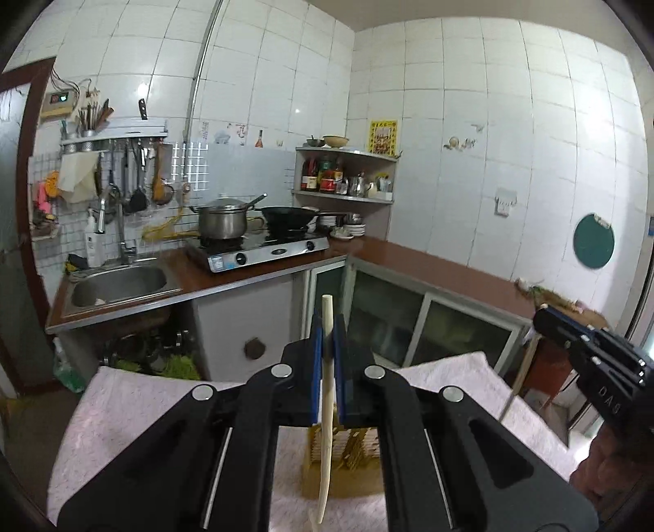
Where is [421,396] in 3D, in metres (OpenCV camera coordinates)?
(0.030, 0.043, 0.069)

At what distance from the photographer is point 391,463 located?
4.3 cm

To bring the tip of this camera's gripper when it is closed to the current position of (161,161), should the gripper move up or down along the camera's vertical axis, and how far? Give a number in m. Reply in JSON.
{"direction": "up", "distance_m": 0.537}

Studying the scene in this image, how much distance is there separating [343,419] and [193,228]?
1.489m

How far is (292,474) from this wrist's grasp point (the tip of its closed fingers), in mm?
361

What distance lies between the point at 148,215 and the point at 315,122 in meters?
1.371

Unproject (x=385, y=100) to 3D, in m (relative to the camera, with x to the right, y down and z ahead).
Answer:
(0.472, -1.293, 1.691)

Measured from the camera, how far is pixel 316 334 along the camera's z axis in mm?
102

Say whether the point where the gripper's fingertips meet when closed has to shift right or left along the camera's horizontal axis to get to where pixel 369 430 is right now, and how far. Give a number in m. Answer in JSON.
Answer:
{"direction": "right", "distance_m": 0.063}

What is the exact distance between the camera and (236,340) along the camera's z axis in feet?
3.671

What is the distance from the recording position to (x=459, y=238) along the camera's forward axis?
1.548 metres

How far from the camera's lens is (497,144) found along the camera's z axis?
123.0 cm

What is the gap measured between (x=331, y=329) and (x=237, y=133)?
156.0cm

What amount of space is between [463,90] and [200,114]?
67.29 inches

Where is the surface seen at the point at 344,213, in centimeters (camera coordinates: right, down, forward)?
(13.8, -37.2, 192.3)

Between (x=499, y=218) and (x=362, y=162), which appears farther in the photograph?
(x=362, y=162)

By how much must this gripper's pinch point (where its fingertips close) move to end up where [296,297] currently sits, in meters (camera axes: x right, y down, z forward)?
(-0.161, 0.161, 1.218)

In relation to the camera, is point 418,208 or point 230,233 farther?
point 418,208

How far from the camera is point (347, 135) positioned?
6.569ft

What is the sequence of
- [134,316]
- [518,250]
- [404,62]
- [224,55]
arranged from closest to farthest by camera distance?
[134,316] < [224,55] < [518,250] < [404,62]

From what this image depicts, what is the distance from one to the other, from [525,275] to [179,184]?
2.128 metres

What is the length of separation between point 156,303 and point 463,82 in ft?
7.070

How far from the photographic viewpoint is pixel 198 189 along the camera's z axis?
1.252 m

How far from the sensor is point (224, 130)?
1257 mm

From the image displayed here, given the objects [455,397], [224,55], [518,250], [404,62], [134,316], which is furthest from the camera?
[404,62]

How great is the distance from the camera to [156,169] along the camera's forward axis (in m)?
0.994
